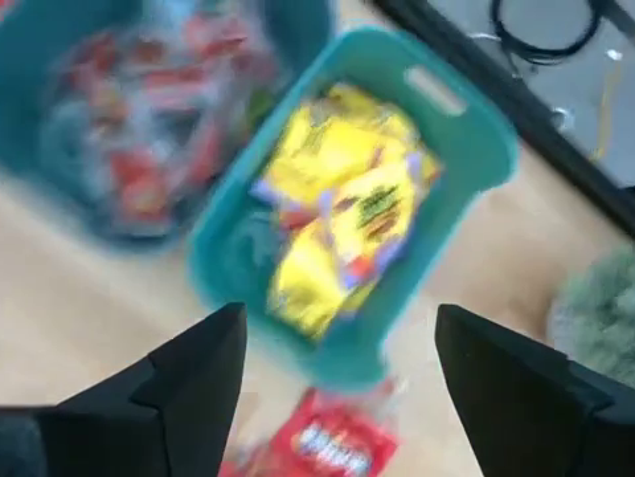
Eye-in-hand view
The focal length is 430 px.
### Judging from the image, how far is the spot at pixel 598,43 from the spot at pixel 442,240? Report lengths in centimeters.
around 150.8 centimeters

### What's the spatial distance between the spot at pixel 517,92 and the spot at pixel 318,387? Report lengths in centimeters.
around 28.3 centimeters

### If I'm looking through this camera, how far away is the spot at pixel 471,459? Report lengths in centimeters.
around 36.1 centimeters

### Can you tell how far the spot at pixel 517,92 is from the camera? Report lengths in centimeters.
around 35.3 centimeters

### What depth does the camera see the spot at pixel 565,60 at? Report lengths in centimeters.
around 137.6 centimeters

